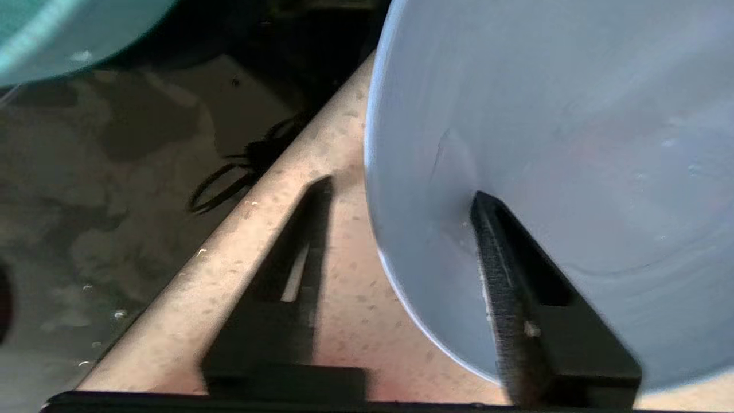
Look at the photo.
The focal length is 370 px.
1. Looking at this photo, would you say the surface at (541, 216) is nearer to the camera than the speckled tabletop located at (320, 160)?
no
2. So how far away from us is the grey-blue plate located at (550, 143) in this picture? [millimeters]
131 millimeters
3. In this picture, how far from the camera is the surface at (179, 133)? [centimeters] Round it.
12 centimeters
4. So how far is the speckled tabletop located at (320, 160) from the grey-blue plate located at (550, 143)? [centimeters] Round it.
8 centimeters
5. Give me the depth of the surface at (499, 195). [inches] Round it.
5 inches
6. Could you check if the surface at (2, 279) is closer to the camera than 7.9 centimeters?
no
